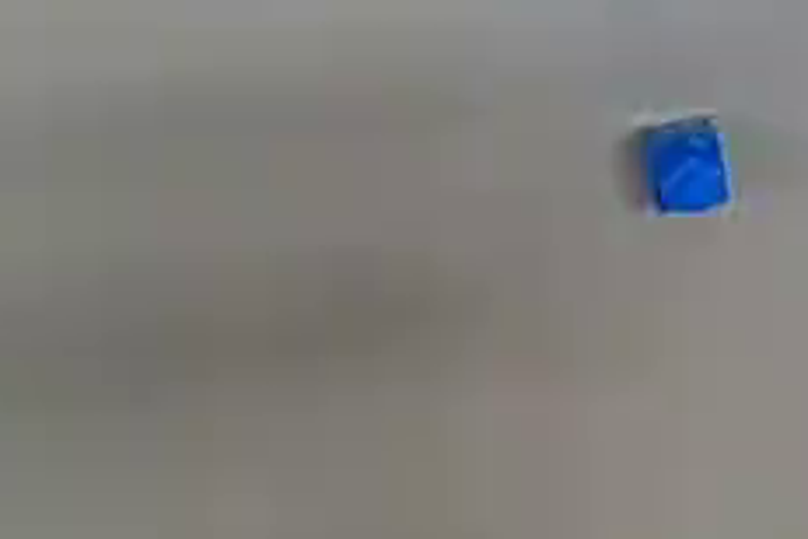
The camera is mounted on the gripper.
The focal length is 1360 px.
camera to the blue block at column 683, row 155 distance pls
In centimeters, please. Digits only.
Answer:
57.9
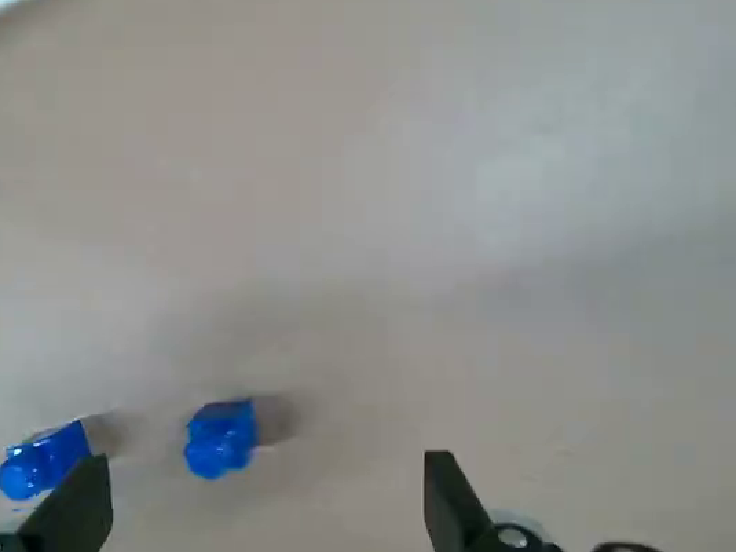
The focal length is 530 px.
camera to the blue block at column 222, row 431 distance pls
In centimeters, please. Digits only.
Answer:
32.0
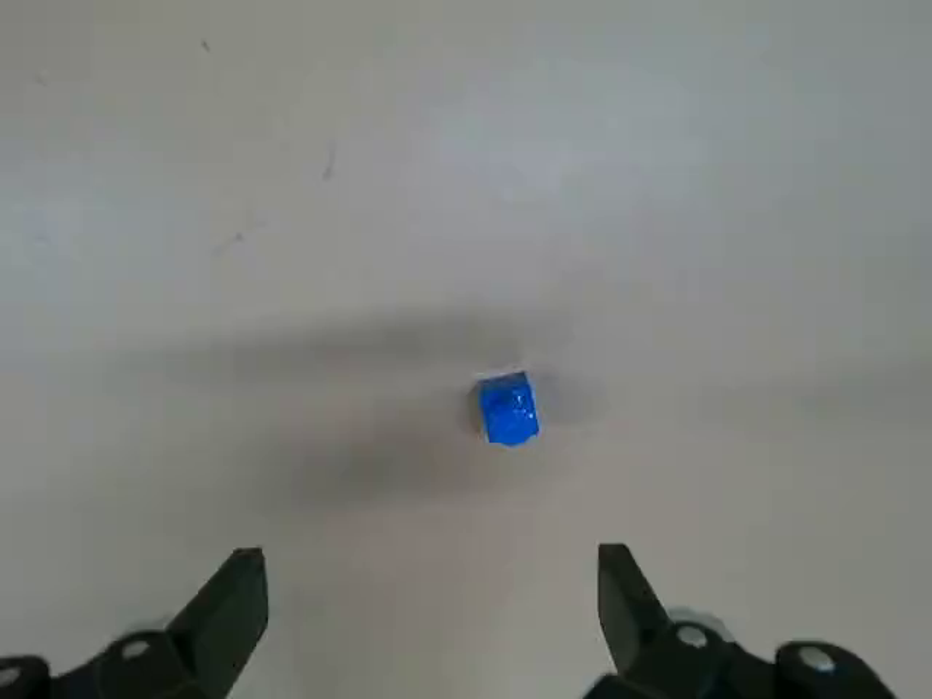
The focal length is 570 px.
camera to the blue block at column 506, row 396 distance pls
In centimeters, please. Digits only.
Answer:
33.6
